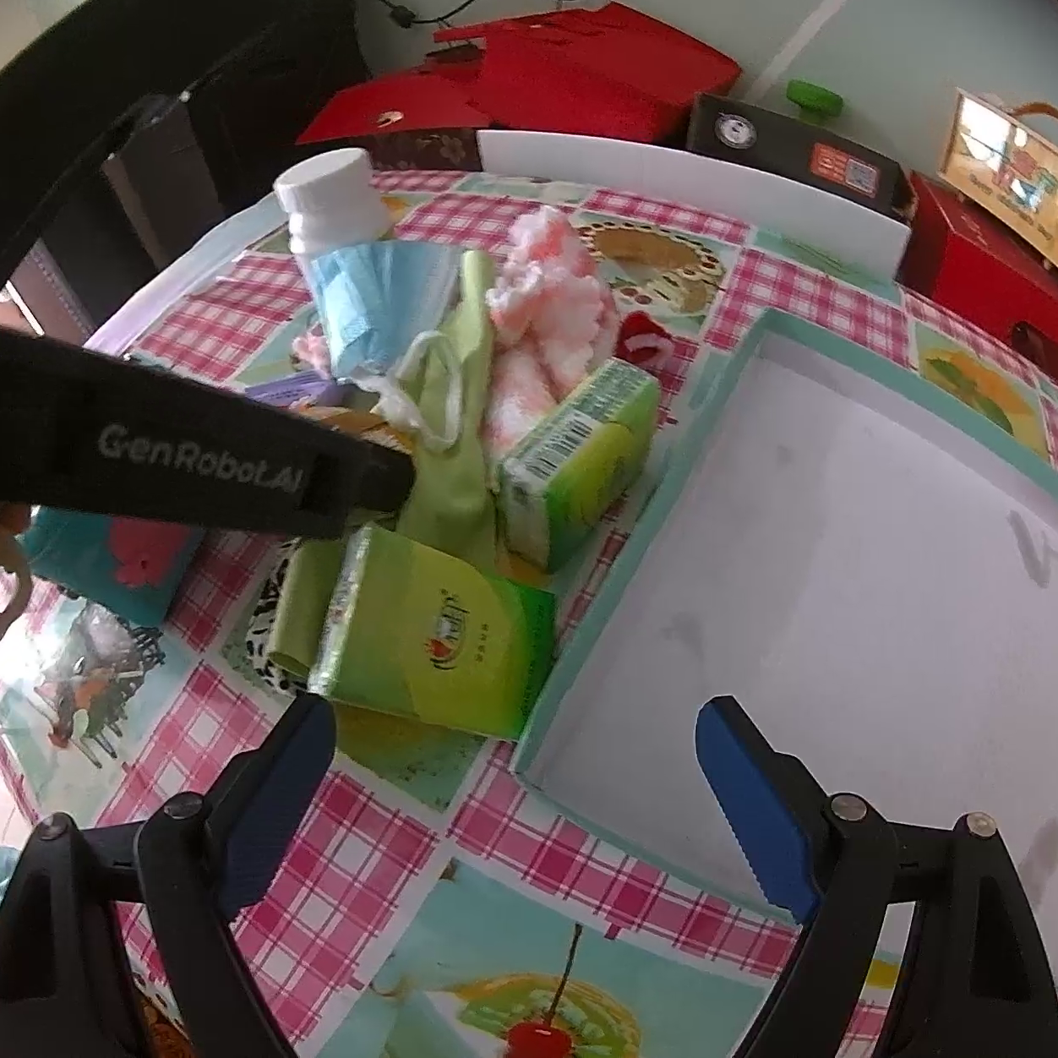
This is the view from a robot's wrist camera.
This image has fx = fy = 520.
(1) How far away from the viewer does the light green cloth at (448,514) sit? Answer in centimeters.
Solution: 16.7 cm.
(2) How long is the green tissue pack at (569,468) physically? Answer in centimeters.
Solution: 7.6 cm.
